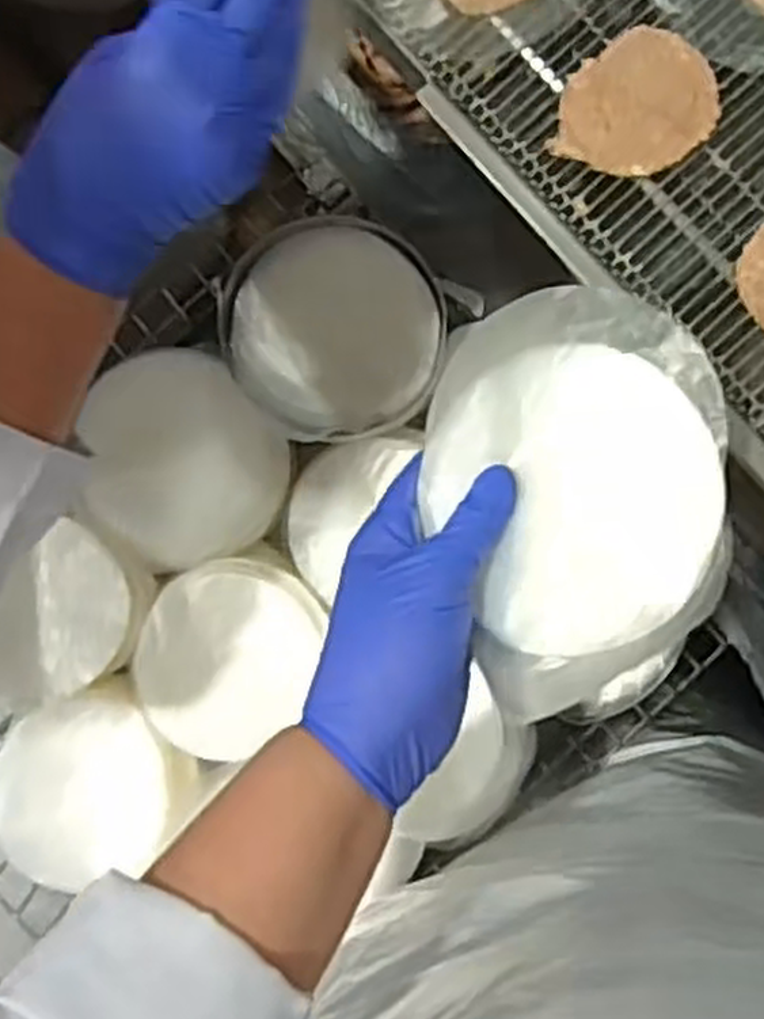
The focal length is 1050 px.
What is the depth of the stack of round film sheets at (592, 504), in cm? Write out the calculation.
Edges: (566, 285), (566, 712)
Real span ≈ 17.2 cm
Span in the image = 712 − 285 = 427 px
Distance from the camera = focal length × real span / span in the image = 1050 × 17.2 / 427 = 42.3 cm
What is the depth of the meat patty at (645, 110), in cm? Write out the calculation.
Edges: (559, 102), (720, 102)
Real span ≈ 7.6 cm
Span in the image = 720 − 559 = 161 px
Distance from the camera = focal length × real span / span in the image = 1050 × 7.6 / 161 = 49.6 cm
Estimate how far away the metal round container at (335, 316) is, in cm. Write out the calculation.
Edges: (220, 329), (448, 329)
Real span ≈ 15.0 cm
Span in the image = 448 − 220 = 228 px
Distance from the camera = focal length × real span / span in the image = 1050 × 15.0 / 228 = 69.1 cm
